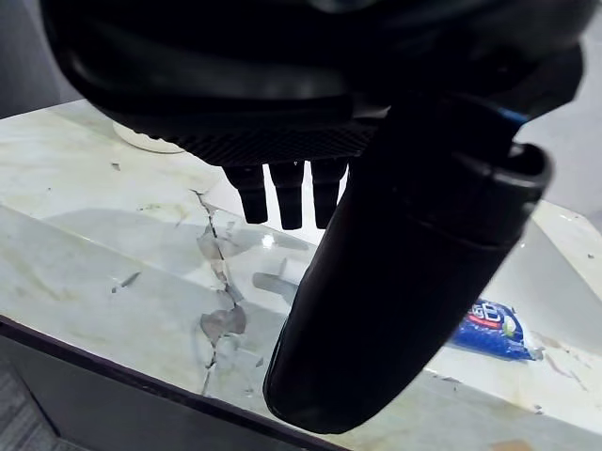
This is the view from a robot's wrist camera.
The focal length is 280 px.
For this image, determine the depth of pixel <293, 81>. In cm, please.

It's roughly 4.8 cm from the lens.

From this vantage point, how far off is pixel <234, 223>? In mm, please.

231 mm from the camera.

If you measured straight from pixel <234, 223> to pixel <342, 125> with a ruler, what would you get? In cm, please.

About 18.6 cm apart.

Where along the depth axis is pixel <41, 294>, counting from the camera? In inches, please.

About 7.3 in from the camera.

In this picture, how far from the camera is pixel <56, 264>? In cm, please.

Its depth is about 17.4 cm.

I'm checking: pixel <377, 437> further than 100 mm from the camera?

yep

